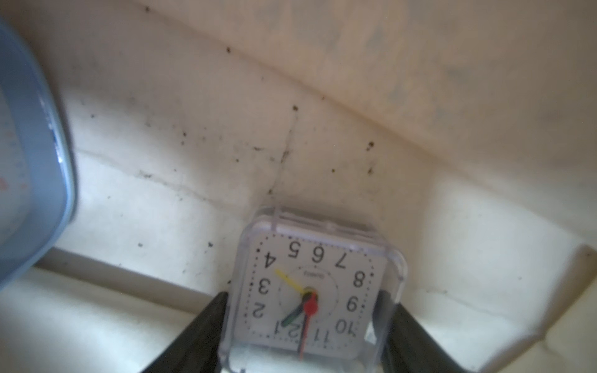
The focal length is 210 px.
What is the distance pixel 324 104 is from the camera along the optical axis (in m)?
0.090

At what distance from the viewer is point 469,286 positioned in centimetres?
10.4

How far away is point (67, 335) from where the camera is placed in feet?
0.314

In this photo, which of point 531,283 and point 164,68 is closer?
point 164,68

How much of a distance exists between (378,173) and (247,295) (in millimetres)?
72

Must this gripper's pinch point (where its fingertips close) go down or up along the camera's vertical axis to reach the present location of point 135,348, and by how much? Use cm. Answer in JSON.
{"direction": "down", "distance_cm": 2.2}

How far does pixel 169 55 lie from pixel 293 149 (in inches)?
2.39

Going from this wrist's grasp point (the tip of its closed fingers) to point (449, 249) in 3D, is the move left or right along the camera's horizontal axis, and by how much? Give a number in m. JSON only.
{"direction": "right", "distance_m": 0.073}

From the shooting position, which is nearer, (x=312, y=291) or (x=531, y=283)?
(x=312, y=291)

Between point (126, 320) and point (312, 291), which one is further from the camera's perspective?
point (126, 320)

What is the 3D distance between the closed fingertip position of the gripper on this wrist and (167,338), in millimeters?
66

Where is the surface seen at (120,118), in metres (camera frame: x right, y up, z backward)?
(-0.074, 0.025, -0.086)

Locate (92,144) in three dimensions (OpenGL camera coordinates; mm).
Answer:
(-86, 15, -86)

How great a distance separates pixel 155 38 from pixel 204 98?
0.027 meters

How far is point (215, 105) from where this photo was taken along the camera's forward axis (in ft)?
0.289

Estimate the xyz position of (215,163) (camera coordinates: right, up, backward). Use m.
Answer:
(-0.038, 0.008, -0.092)

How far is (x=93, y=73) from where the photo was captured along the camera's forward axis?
8.3 cm

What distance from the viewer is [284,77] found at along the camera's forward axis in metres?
0.087

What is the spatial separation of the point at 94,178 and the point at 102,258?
33mm

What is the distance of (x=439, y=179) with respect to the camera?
99 mm

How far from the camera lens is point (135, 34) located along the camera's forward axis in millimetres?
82

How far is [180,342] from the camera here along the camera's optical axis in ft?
0.213

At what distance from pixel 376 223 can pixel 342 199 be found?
0.020 metres

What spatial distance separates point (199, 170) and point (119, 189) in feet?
0.110

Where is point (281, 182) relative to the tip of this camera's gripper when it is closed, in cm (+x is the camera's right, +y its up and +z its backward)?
(-0.9, 5.1, 0.1)
